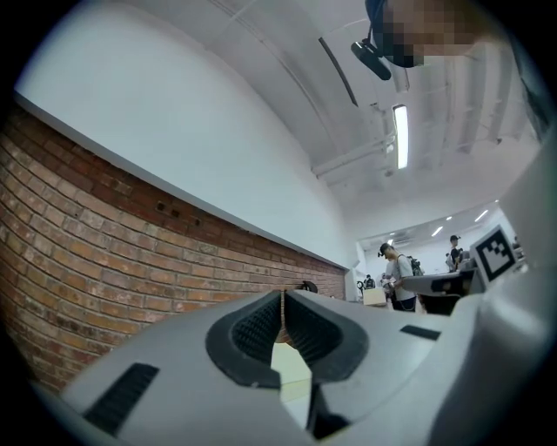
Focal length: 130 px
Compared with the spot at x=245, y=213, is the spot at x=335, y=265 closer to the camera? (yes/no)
No.
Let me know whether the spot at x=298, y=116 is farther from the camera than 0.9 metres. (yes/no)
Yes.
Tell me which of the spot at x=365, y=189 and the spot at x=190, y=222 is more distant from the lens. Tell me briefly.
That's the spot at x=365, y=189.
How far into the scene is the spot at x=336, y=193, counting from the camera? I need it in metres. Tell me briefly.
It's 3.00 metres away.
